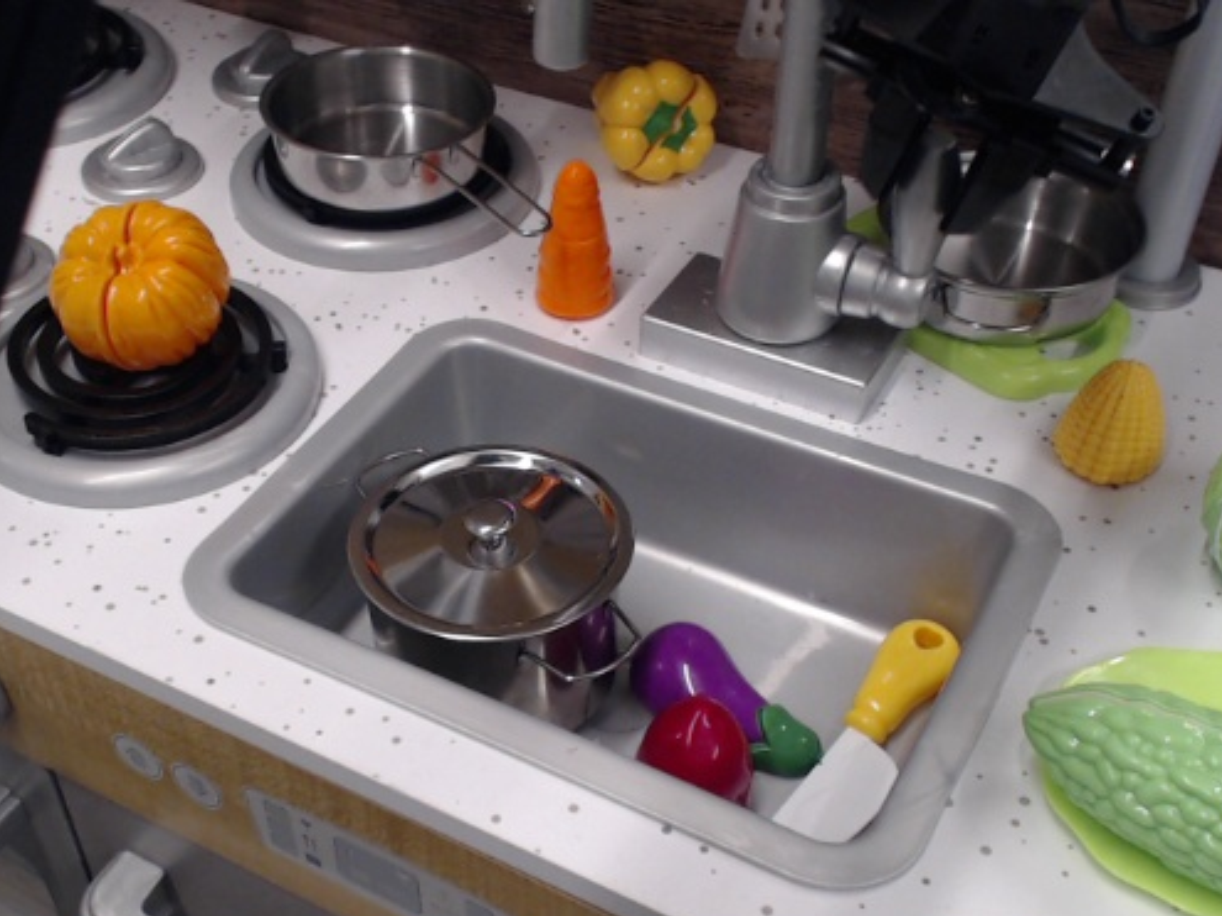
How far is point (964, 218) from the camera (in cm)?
49.9
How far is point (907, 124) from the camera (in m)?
0.474
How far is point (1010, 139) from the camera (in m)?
0.466
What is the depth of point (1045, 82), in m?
0.452
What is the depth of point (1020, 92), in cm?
44.6
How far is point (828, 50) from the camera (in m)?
0.477
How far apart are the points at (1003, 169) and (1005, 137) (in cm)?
1.0
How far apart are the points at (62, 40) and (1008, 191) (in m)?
0.381
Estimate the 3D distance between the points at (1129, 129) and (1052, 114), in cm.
2.3
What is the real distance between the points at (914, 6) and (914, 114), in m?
0.032
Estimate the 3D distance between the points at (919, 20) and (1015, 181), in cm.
5.8
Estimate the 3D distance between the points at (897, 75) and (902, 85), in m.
0.004
